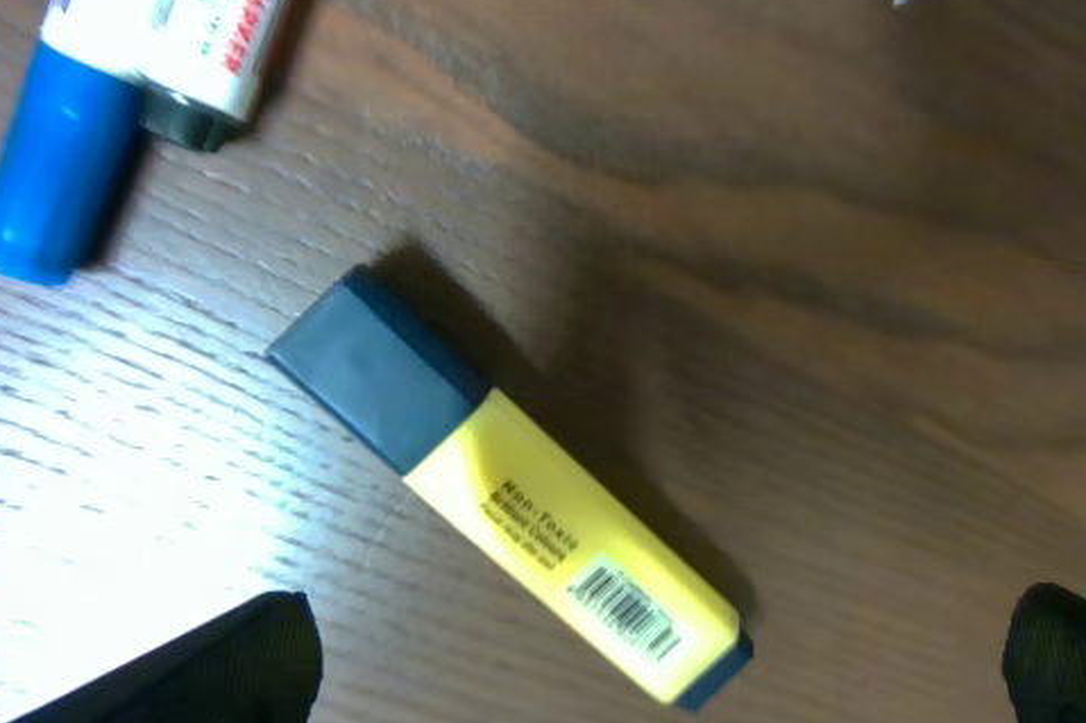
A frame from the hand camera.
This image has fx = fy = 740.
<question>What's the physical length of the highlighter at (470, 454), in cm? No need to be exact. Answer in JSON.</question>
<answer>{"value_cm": 11}</answer>
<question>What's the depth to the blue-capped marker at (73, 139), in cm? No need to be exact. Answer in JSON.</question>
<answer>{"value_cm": 12}</answer>
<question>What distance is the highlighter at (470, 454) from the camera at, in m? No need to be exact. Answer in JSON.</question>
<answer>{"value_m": 0.14}</answer>
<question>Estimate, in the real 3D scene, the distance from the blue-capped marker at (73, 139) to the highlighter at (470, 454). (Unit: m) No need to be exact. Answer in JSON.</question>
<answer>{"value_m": 0.08}</answer>
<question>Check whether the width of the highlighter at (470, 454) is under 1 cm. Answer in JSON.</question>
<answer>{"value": false}</answer>
